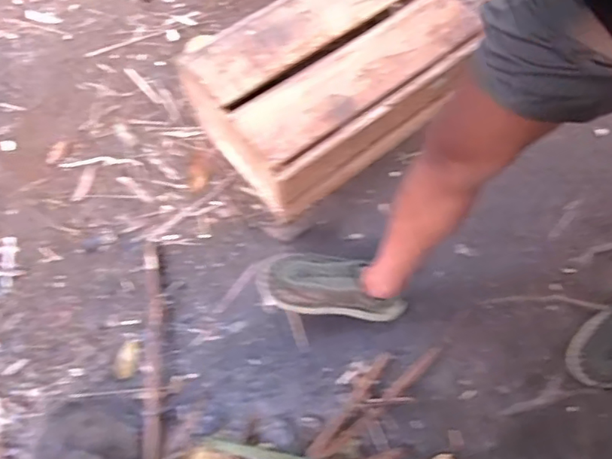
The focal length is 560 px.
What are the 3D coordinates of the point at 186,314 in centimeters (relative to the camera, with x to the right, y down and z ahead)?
(-22.0, 15.4, 107.2)

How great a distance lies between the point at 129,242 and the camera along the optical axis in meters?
1.139

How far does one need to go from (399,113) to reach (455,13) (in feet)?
0.772

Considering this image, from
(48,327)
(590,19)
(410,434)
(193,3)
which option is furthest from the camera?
(193,3)

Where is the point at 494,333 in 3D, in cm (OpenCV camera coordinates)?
(35.0, 19.0, 104.1)

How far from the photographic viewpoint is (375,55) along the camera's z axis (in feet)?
3.535

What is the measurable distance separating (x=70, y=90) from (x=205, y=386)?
0.762 meters

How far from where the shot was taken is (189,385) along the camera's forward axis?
1007 mm

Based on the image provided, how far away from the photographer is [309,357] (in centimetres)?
103.2

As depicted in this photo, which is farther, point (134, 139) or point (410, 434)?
point (134, 139)

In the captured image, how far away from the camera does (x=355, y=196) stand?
1170 mm

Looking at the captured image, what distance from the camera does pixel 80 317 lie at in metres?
1.074

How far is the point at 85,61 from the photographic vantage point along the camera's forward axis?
1.336 metres

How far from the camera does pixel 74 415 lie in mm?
903

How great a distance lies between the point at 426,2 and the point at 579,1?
681 millimetres

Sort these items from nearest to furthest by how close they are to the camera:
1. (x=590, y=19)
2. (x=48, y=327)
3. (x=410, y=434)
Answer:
(x=590, y=19) → (x=410, y=434) → (x=48, y=327)

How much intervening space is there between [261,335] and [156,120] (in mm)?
542

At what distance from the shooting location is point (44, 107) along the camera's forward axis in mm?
1294

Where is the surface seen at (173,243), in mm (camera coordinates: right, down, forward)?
(-263, 24, 1142)

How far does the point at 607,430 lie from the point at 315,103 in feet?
2.529

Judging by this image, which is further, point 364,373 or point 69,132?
point 69,132

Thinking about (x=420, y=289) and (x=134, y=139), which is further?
(x=134, y=139)

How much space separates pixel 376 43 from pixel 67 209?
716 millimetres
